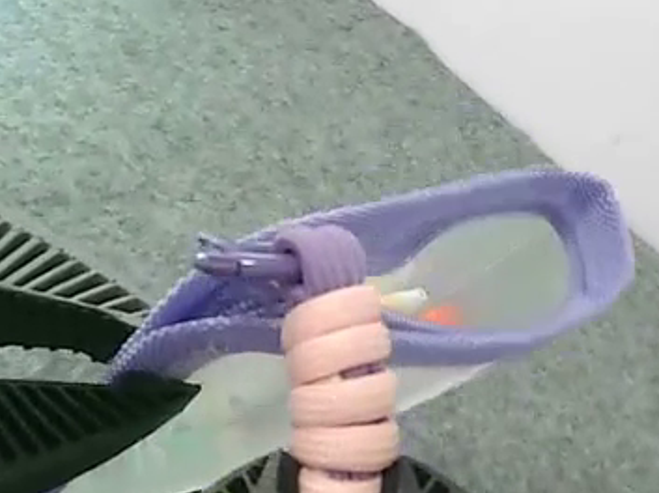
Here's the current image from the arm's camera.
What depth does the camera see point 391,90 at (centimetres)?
about 53.3 centimetres
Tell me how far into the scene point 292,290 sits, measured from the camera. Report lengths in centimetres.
about 11.9 centimetres
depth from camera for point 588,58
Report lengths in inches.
about 20.4 inches
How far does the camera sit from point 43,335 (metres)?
about 0.174 metres
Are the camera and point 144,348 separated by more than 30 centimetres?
no
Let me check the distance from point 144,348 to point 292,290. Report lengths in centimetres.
about 6.1 centimetres
